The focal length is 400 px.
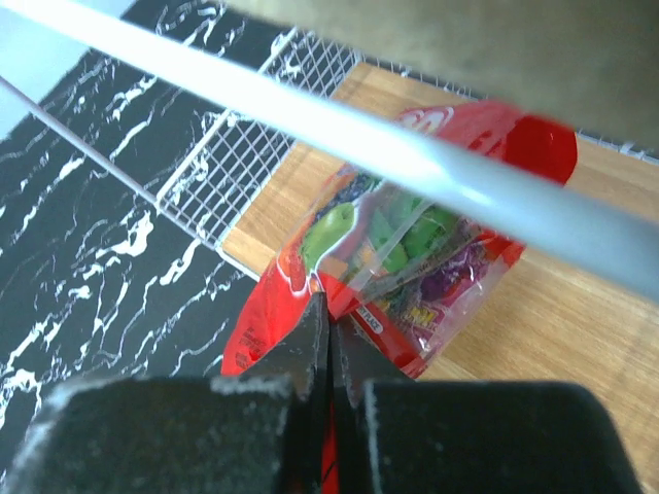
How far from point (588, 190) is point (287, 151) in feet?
0.686

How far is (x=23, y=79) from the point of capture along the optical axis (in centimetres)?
46.0

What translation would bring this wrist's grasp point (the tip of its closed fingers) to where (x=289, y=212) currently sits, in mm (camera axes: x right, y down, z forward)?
(-30, -48, 144)

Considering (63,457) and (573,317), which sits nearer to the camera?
(63,457)

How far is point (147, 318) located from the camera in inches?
12.03

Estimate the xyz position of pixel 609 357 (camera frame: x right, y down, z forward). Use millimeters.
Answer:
(148, 57, 214)

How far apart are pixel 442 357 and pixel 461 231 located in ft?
0.407

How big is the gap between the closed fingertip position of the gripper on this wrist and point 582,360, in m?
0.158

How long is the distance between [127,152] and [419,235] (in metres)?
0.340

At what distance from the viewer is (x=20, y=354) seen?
0.323 meters

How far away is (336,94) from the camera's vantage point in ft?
1.061

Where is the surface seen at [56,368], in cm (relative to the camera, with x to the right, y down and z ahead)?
(-21.6, 9.1, 31.0)

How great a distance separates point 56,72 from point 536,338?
1.776ft

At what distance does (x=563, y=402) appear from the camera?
0.033m

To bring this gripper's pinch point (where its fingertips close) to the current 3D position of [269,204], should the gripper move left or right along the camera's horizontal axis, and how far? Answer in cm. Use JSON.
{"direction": "left", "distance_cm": 4.6}

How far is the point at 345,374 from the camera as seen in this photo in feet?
0.256

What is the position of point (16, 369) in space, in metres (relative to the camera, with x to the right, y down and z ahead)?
(-0.253, 0.095, 0.318)

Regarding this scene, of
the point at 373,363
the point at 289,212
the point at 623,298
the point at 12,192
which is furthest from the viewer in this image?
the point at 12,192

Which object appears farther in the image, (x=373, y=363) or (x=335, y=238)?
(x=335, y=238)

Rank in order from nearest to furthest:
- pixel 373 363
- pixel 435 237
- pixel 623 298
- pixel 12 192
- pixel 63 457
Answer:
pixel 63 457 < pixel 373 363 < pixel 435 237 < pixel 623 298 < pixel 12 192

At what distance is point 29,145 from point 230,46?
0.766 feet

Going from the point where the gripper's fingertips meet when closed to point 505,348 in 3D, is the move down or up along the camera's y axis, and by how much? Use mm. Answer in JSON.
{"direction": "down", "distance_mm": 36}

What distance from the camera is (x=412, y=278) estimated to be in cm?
13.2

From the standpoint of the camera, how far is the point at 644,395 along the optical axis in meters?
0.204

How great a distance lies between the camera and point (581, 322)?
223mm

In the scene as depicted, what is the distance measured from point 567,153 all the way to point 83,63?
1.627 feet
